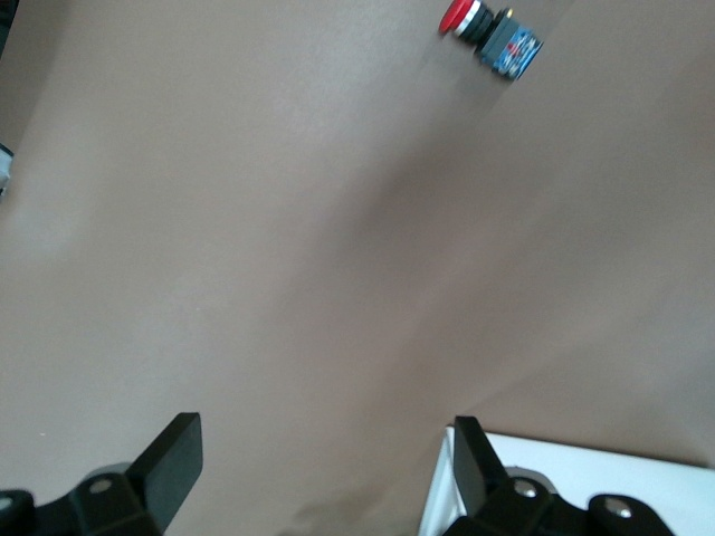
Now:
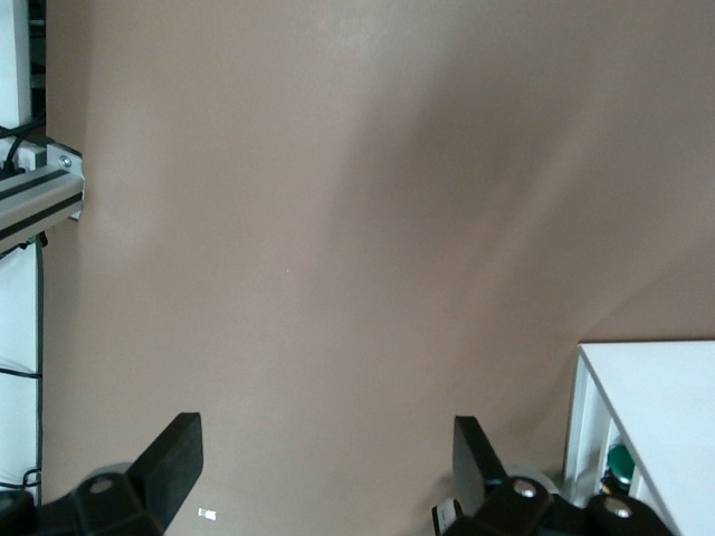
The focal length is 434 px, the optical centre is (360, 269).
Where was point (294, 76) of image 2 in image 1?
[244, 143]
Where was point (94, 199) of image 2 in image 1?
[14, 199]
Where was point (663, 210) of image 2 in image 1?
[530, 329]
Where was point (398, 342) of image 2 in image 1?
[289, 395]
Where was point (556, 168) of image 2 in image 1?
[453, 276]
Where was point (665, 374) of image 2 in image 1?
hidden
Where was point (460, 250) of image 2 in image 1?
[361, 326]
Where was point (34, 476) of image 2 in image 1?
out of view
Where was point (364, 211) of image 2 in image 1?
[282, 273]
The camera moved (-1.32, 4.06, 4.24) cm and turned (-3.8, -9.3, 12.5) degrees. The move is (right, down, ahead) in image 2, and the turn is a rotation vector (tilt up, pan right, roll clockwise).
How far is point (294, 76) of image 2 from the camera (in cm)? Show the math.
Same point in image 1: (244, 143)
Lens distortion: small
Without the rotation = (244, 143) rotated by (3.8, 9.3, -12.5) degrees = (288, 137)
Shift in y = 137 - 76 = 61 px
Pixels from centre = 137 - 269 = -132 px
Depth = (focal length · move down - pixels from centre · move ahead) / shift = (434 · 4.06 - (-132) · 4.24) / 61 = (1762.04 - (-559.68)) / 61 = 2321.72 / 61 = 38.1 cm
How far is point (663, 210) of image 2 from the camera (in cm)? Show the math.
Same point in image 1: (530, 329)
Lens distortion: small
Without the rotation = (530, 329) rotated by (3.8, 9.3, -12.5) degrees = (623, 255)
Shift in y = 255 - 210 = 45 px
Pixels from centre = 255 - 269 = -14 px
Depth = (focal length · move down - pixels from centre · move ahead) / shift = (434 · 4.06 - (-14) · 4.24) / 45 = (1762.04 - (-59.36)) / 45 = 1821.4 / 45 = 40.5 cm
